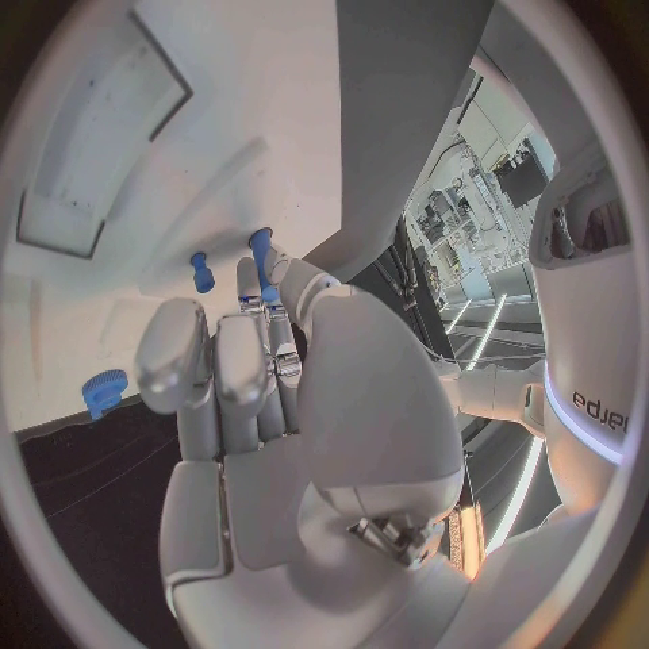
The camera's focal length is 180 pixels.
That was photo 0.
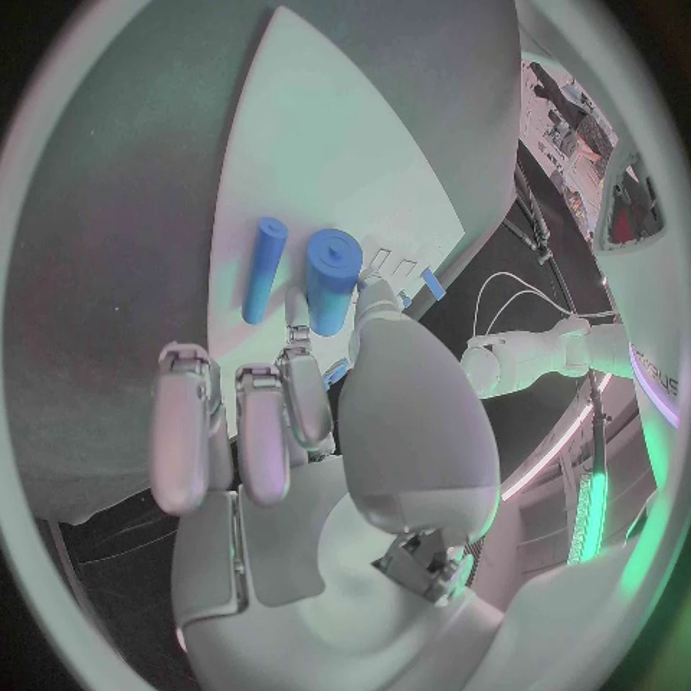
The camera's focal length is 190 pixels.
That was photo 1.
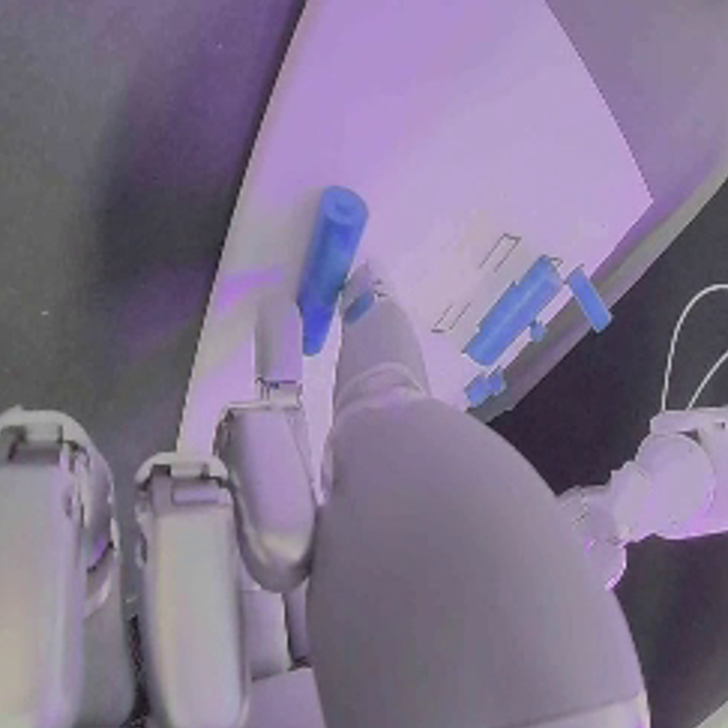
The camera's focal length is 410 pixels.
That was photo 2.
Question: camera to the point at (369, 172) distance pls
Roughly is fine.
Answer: 0.11 m

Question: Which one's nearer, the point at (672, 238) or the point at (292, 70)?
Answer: the point at (292, 70)

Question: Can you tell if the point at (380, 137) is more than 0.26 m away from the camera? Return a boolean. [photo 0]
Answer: false

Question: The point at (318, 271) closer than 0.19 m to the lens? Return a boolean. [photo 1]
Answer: true

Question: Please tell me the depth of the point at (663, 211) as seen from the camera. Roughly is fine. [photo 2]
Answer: 0.38 m

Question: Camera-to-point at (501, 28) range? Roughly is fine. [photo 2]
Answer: 0.10 m

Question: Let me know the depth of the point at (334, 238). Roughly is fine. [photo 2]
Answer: 0.11 m

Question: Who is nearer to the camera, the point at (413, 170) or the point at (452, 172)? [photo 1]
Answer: the point at (413, 170)

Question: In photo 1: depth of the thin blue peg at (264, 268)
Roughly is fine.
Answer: 0.08 m

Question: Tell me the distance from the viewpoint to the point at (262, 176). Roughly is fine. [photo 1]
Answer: 0.06 m

